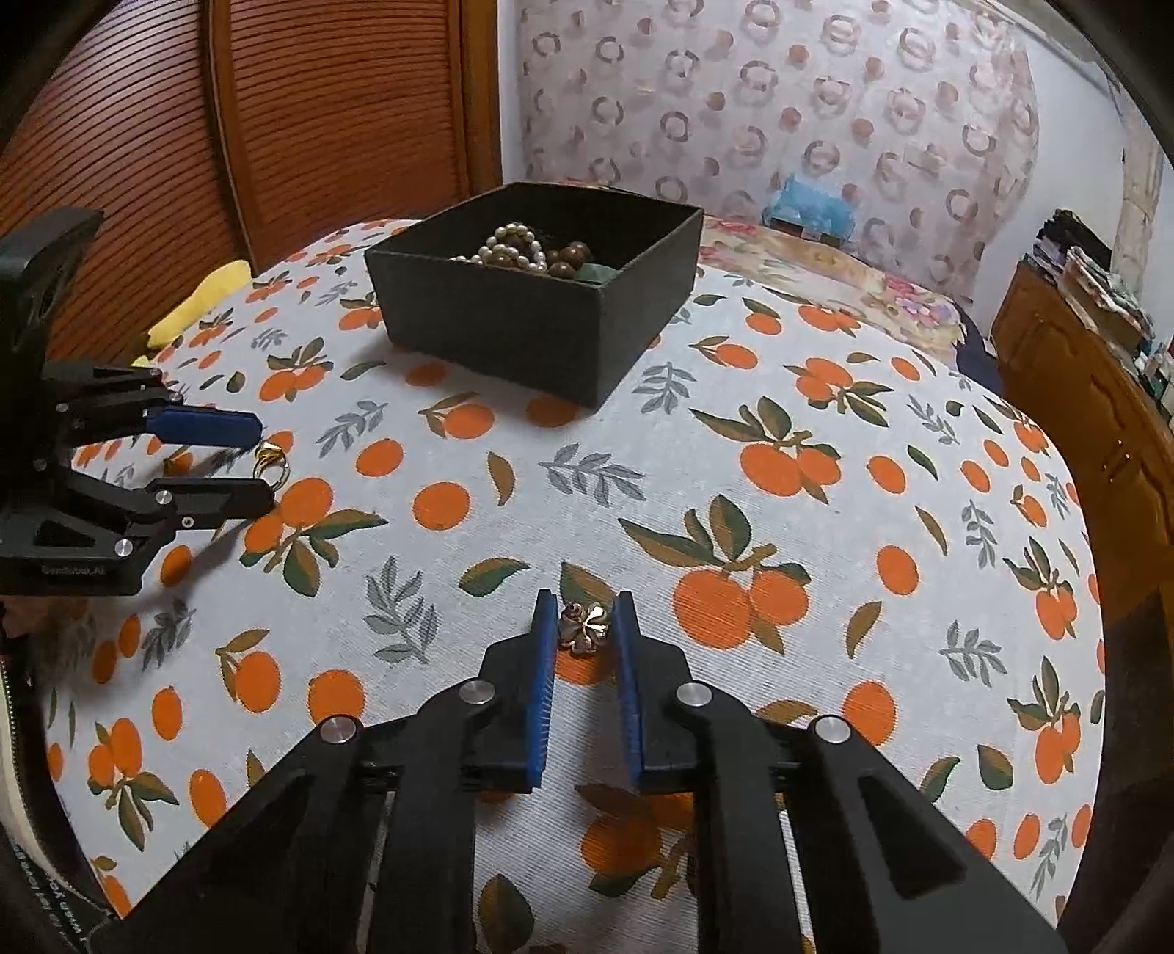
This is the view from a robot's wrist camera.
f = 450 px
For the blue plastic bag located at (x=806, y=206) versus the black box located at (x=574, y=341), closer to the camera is the black box.
